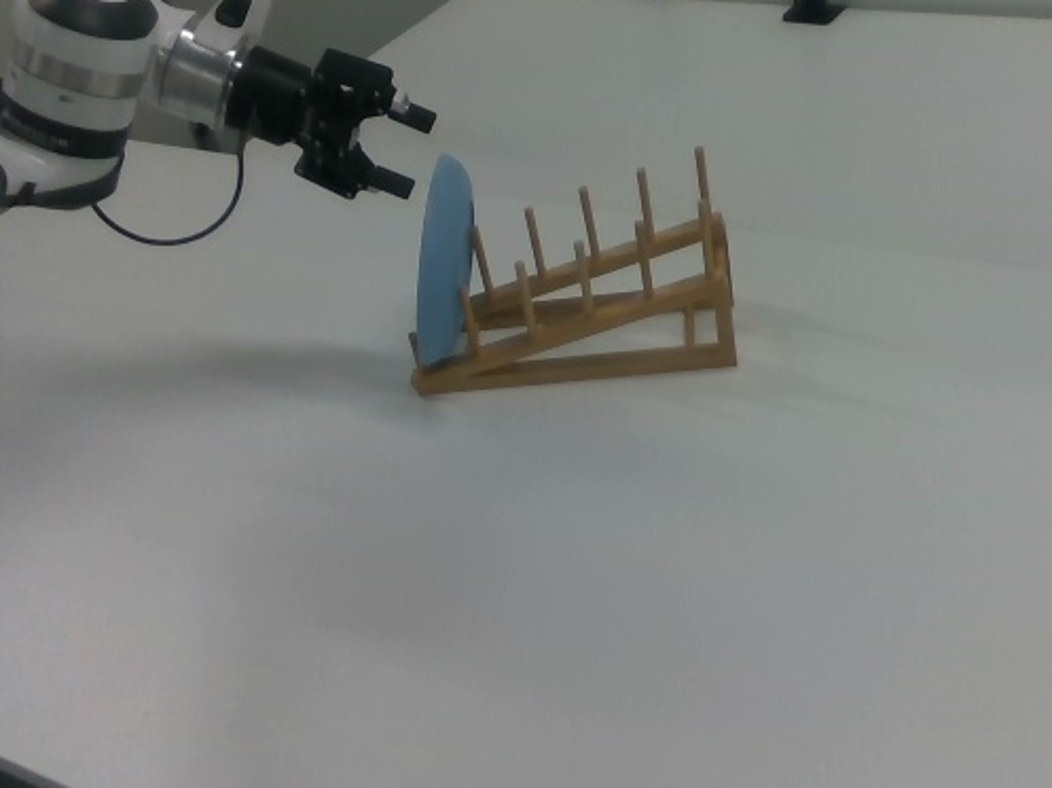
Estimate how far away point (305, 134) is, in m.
1.122
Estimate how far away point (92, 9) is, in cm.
97.0
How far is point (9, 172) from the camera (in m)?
0.942
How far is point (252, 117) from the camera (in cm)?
108.2
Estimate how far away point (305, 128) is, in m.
1.116
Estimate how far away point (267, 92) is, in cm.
107.5
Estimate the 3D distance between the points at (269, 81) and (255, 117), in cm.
3.3
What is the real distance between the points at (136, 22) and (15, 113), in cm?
11.4
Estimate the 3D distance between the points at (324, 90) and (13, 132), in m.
0.241
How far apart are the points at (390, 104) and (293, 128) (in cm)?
10.0
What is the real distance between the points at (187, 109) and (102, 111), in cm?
9.4
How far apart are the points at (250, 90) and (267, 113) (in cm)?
2.3
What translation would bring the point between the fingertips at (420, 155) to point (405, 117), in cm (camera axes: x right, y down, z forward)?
-0.5, -2.8, -4.6
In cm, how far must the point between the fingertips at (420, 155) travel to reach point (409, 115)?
5.5
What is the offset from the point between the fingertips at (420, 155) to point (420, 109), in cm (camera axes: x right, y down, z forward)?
0.7, -3.5, -4.1
